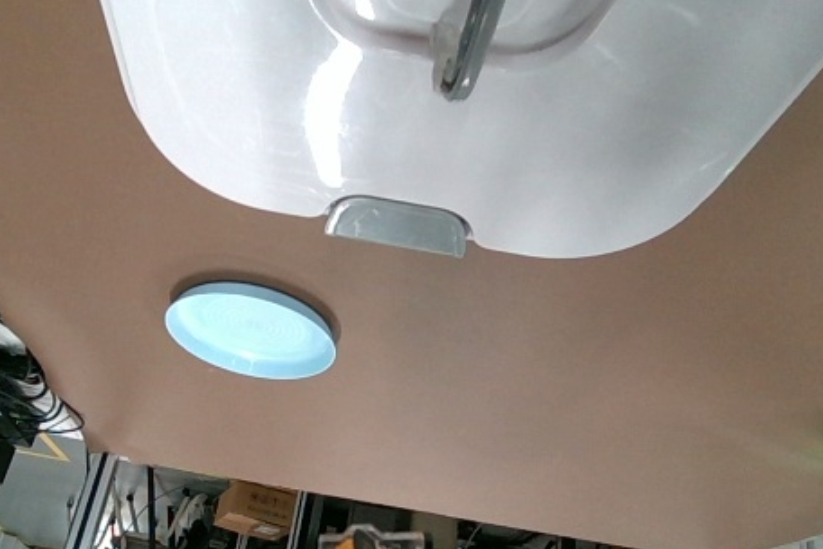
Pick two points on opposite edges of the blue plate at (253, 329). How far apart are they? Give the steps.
True size ≈ 18.3 cm
Opposite edges: (172, 303), (334, 357)
Size in pixels = √((334 - 172)² + (357 - 303)²) = 171 px
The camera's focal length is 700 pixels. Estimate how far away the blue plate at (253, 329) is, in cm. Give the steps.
Distance from the camera = focal length · true size / size in pixels = 700 · 18.3 / 171 = 74.9 cm
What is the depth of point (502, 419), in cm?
86.5
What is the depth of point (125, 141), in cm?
52.9
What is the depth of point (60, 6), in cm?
42.9
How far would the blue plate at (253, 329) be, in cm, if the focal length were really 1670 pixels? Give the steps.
Distance from the camera = focal length · true size / size in pixels = 1670 · 18.3 / 171 = 178.7 cm
